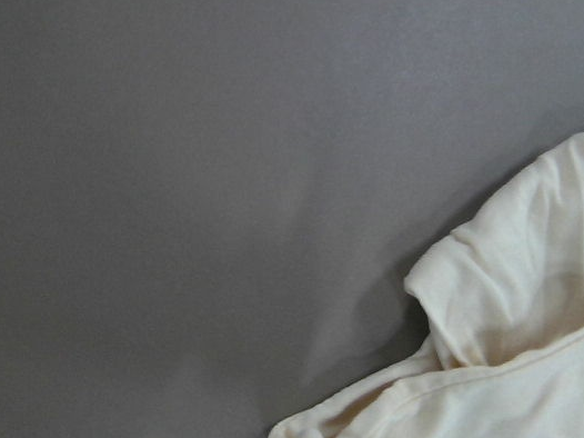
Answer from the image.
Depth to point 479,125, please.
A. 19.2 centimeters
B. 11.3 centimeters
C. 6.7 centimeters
A.

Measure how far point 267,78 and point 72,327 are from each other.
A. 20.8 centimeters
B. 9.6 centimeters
B.

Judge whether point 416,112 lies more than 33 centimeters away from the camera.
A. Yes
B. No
B.

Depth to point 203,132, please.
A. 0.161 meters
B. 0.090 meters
A.

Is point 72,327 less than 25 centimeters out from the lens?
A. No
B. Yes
B.

